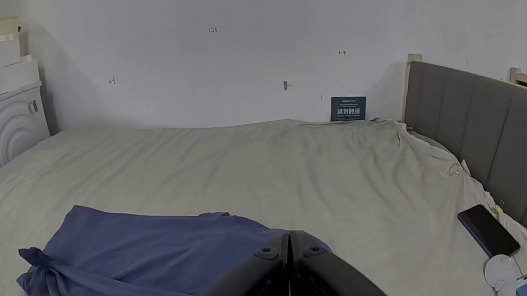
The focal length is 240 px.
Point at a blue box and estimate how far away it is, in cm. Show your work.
Pixel: (346, 109)
Edge pixels: (331, 109), (365, 108)
Apparent size = sqrt((365 - 331)**2 + (109 - 108)**2) = 34 px
Physical size ~ 17.7 cm
Distance from the camera = focal length * physical size / apparent size = 240 * 17.7 / 34 = 124.9 cm
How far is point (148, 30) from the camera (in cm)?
104.2
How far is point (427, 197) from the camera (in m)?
0.546
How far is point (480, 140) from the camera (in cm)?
55.8
